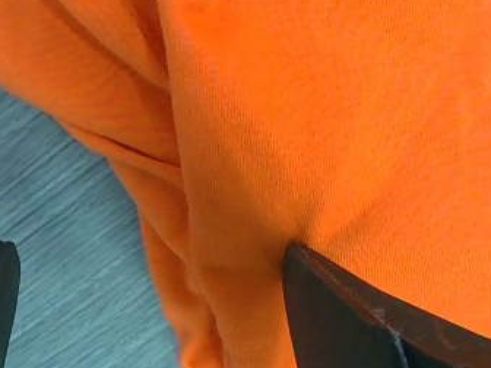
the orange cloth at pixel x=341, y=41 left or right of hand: Right.
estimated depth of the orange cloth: 5.1 inches.
